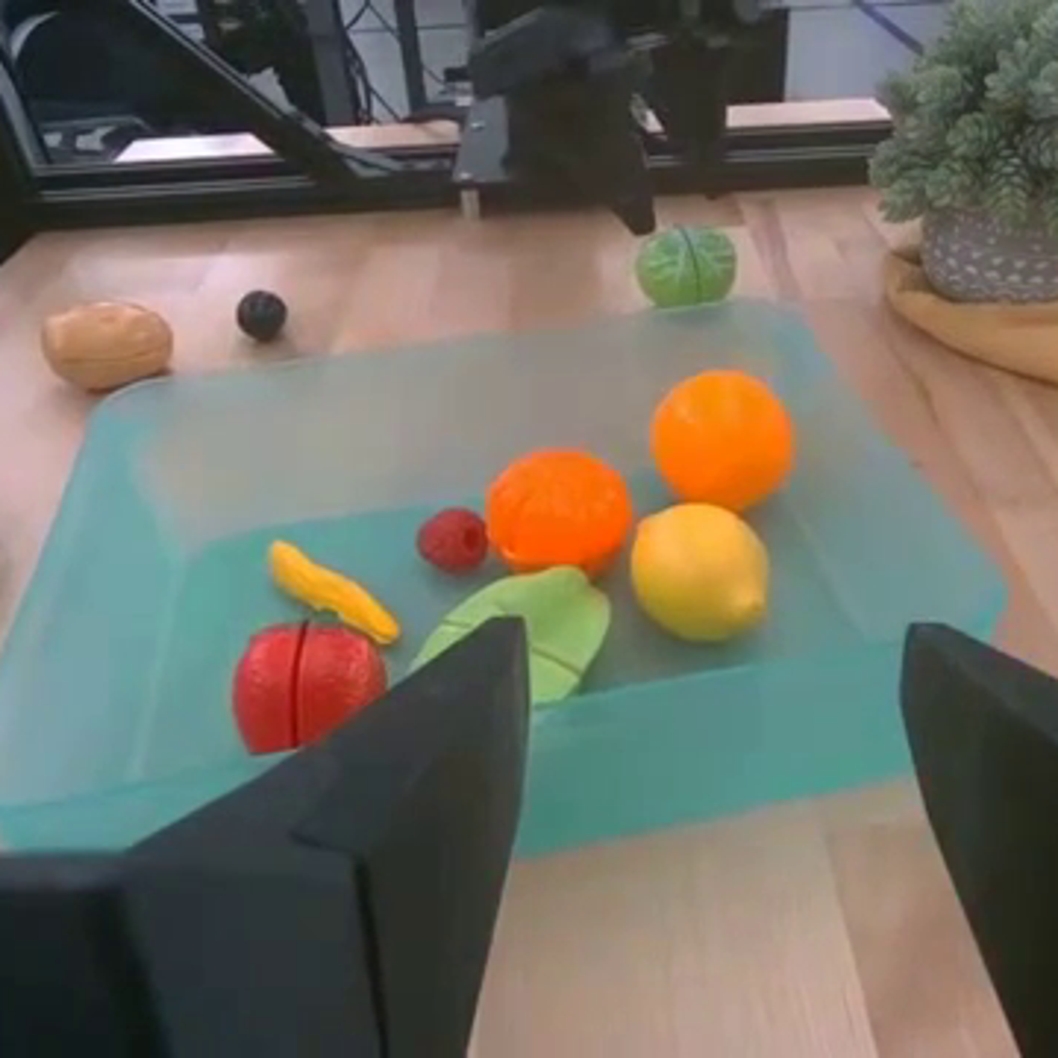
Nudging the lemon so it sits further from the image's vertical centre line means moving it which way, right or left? right
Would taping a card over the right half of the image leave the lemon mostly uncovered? no
